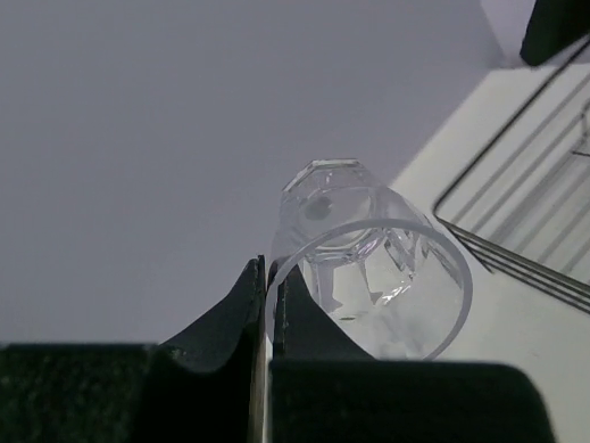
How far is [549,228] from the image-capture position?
54.6cm

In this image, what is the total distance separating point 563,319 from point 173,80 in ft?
1.770

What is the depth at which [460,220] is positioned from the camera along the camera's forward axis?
64.6 centimetres

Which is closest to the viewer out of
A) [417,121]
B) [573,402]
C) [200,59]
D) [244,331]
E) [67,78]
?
[244,331]

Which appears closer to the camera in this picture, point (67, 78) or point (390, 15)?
point (67, 78)

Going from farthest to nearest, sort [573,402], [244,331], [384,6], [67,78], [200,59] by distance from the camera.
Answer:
[384,6] > [200,59] > [67,78] > [573,402] > [244,331]

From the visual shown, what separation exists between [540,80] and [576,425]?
578 millimetres

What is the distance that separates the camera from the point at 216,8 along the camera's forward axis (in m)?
0.583

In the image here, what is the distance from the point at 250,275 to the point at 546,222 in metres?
0.538

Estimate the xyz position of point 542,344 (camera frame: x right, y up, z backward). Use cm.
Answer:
(25.7, -12.7, -45.9)

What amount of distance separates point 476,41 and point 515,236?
44.1 cm

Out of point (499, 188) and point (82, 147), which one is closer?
point (82, 147)

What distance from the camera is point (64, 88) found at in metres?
0.520

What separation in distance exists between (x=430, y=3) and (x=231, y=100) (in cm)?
39.8

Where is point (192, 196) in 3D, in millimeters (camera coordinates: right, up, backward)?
(-146, 36, -637)

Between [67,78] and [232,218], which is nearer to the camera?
[67,78]

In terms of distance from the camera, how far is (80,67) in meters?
0.522

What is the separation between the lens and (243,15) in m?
0.602

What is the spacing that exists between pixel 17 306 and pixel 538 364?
0.612 m

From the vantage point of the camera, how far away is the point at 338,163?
74.3 cm

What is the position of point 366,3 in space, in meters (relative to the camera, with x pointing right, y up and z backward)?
(0.112, 0.340, -0.690)

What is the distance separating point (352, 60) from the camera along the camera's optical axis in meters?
0.705

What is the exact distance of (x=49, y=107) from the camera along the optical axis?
519 mm
